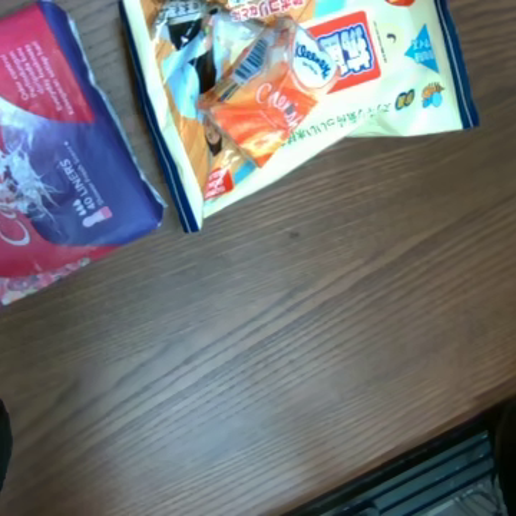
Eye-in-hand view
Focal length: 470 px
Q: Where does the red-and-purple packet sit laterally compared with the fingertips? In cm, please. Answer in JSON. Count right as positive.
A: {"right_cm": -12.6}
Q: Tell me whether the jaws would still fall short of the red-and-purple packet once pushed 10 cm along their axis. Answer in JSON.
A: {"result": true}
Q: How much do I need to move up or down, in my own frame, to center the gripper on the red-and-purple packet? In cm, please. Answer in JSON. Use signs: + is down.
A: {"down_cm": -0.8}
